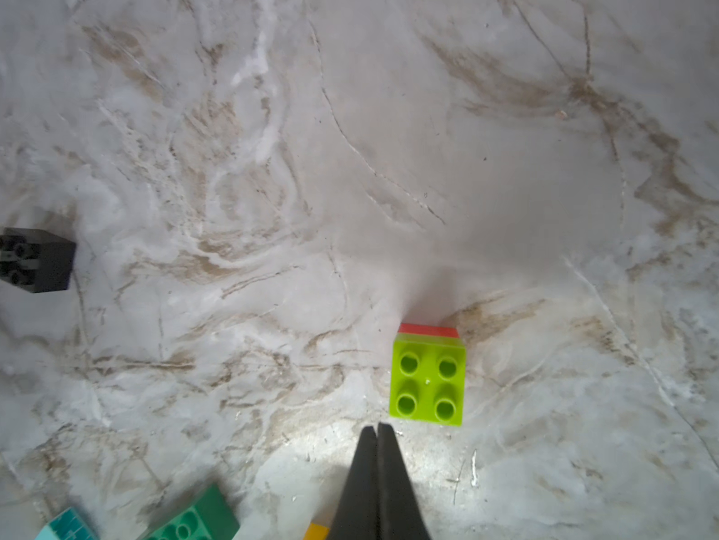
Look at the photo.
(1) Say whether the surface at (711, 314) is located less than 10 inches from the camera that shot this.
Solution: Yes
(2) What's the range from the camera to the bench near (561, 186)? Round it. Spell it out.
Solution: Six inches
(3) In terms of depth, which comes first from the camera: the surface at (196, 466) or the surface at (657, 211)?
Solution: The surface at (657, 211)
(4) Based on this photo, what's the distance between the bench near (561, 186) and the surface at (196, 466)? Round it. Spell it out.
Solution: Eleven inches
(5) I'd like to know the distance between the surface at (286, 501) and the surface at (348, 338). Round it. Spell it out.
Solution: Four inches
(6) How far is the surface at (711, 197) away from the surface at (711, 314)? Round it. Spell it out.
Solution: Two inches
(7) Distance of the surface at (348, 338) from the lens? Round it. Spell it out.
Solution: Seven inches
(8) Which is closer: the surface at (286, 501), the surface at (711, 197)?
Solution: The surface at (711, 197)
